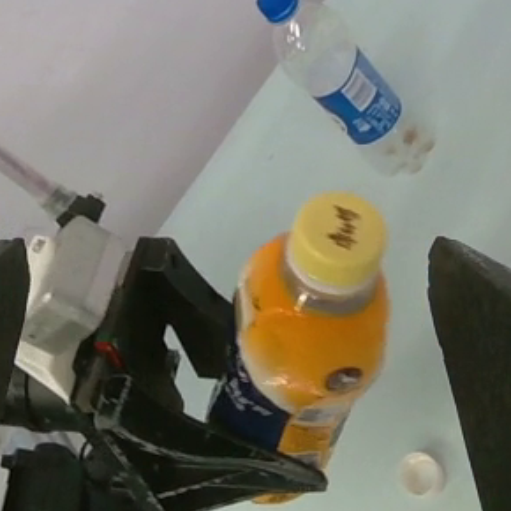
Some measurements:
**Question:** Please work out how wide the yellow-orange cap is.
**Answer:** In reality, the yellow-orange cap is 2.8cm wide.

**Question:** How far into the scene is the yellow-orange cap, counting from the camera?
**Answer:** The yellow-orange cap is at a depth of 21.1cm.

